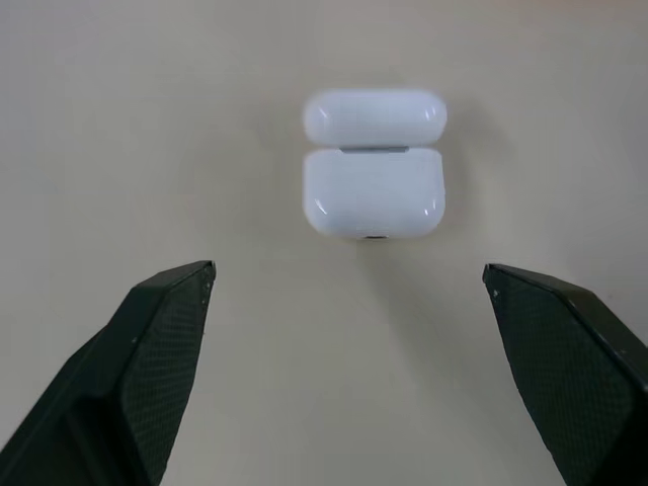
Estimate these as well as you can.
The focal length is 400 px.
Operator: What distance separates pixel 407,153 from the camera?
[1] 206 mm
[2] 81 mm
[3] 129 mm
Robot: [3]
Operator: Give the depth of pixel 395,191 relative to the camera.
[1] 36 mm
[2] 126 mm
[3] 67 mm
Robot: [2]
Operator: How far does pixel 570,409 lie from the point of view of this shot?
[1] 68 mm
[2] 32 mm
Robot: [1]
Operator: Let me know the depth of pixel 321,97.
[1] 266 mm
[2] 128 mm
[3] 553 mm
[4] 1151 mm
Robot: [2]
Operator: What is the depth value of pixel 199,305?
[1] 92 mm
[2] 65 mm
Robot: [1]
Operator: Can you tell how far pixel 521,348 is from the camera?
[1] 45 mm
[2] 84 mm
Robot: [2]
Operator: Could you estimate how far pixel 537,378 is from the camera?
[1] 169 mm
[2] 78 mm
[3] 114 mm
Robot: [2]
